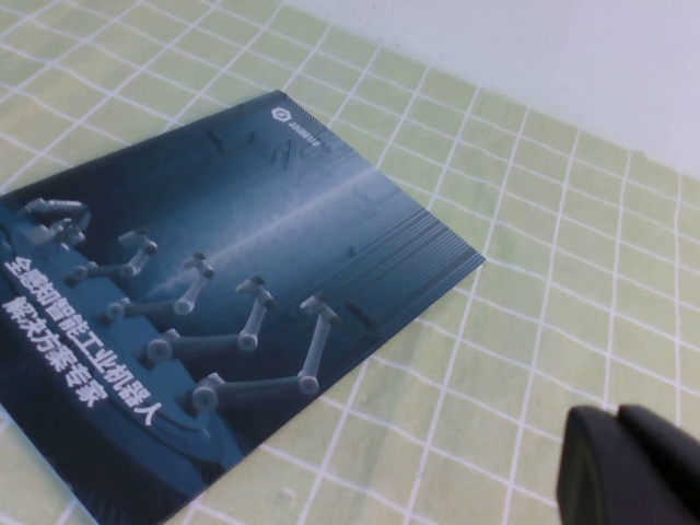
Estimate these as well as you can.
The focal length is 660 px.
Operator: How far does the camera sit from point column 656, row 59, in m? Number only.
Robot: 0.545
Operator: How far does the camera sit from point column 156, row 162, in m? Number only.
Robot: 0.437
Operator: How far does the camera sit from point column 319, row 19, in m? Number only.
Robot: 0.617
Operator: How far does the camera sit from point column 270, row 387, in m? Number only.
Robot: 0.352
Operator: How far does the camera sit from point column 71, row 259, in m? Number only.
Robot: 0.371
Operator: How far does the camera sit from point column 613, row 123, in m? Number only.
Robot: 0.596
Operator: Work out how far point column 182, row 68 is from the camera's viewpoint. Report lengths in m. Number only.
Robot: 0.517
